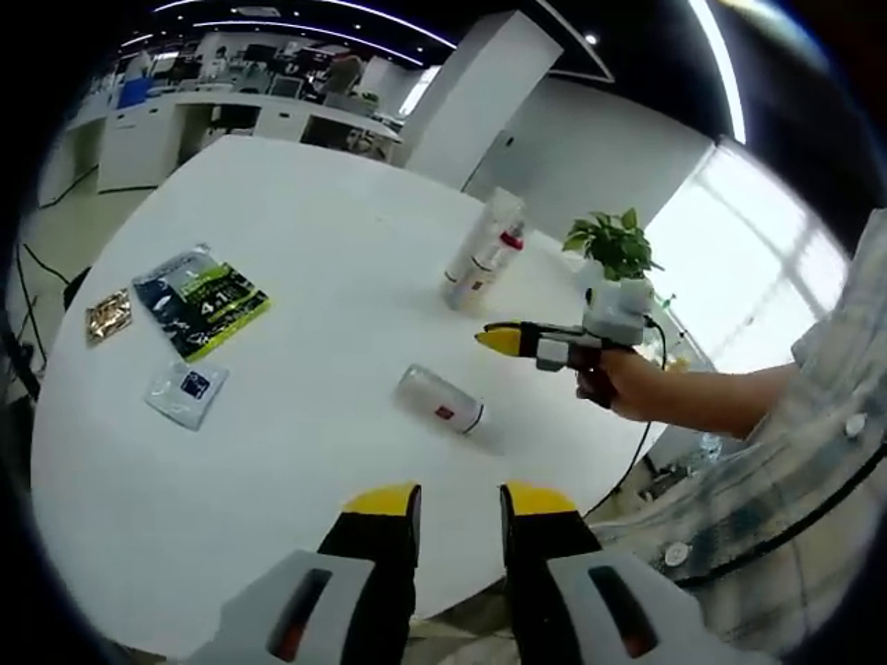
[request] If the camera swivels sideways, in which direction, left or right, is the potted plant lost before it is ever centred?
[reply] left
[request] If the image is cropped to the columns between its left edge and the white bottle seen at <441, 398>'s center, is the potted plant's center inside the crop?
[reply] no
[request] If they were matching objects, which would take up fewer pixels in this wrist-camera shot, the potted plant or the white bottle seen at <441, 398>?
[reply] the potted plant
